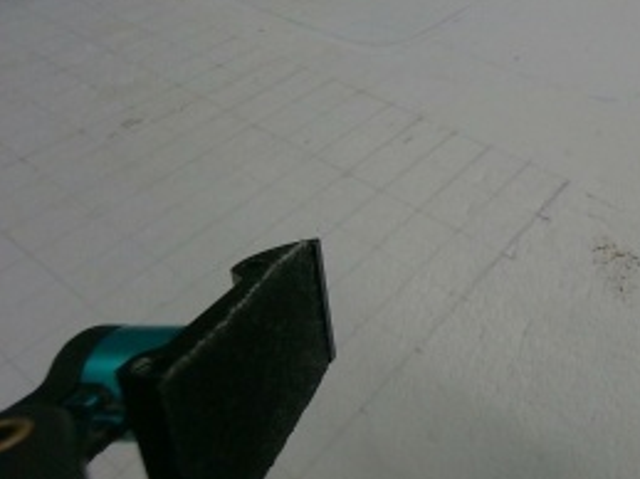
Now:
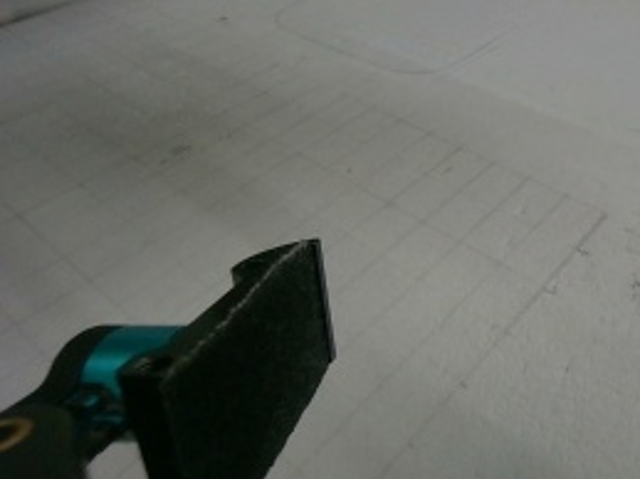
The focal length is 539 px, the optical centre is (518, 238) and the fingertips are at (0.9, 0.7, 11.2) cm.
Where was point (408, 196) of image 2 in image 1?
[367, 166]
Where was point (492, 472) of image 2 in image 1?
[447, 435]
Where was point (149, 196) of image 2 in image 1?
[96, 169]
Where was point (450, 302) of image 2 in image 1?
[407, 269]
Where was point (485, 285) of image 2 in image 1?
[443, 251]
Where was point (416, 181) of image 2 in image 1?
[375, 151]
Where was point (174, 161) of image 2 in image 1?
[123, 134]
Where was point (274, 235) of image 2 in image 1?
[228, 207]
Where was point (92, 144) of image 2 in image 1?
[36, 118]
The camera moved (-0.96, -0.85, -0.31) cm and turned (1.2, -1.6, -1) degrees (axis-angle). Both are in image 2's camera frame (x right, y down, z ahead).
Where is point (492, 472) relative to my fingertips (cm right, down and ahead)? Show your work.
Same point in image 1: (447, 435)
Lens distortion: small
With the camera's turn undone = (447, 435) rotated by (-1.2, 1.6, 1) degrees = (458, 446)
Disparity in x = 458 − 492 = -34 px
Pixels from centre = 458 − 518 = -60 px
Depth = (focal length × move right − pixels from centre × move ahead) / disparity = (539 × (-0.96) − (-60) × (-0.31)) / (-34) = (-517.44 − 18.6) / (-34) = -536.04 / (-34) = 15.8 cm
Right of the camera = (x − centre x) × depth / focal length = (492 − 518) × 15.8 / 539 = -0.8 cm
Down from the camera = (y − centre y) × depth / focal length = (472 − 238) × 15.8 / 539 = 6.9 cm
From the fingertips = (right, down, depth) − fingertips = (-0.8, 6.9, 15.8) − (0.9, 0.7, 11.2) = (-1.7, 6.2, 4.6) cm
Between the fingers? no
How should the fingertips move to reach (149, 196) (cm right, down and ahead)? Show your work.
Same point in image 1: (96, 169)
Lens distortion: small
With the camera's turn undone = (96, 169) rotated by (-1.2, 1.6, 1) degrees = (122, 175)
Disparity in x = 122 − 149 = -27 px
Pixels from centre = 122 − 518 = -396 px
Depth = (focal length × move right − pixels from centre × move ahead) / disparity = (539 × (-0.96) − (-396) × (-0.31)) / (-27) = (-517.44 − 122.76) / (-27) = -640.2 / (-27) = 23.7 cm
Right of the camera ≈ -16.4 cm
Down from the camera ≈ -1.9 cm
From the fingertips = (right, down, depth) − fingertips = (-16.4, -1.9, 23.7) − (0.9, 0.7, 11.2) = (-17.3, -2.6, 12.5) cm
Between the fingers? no
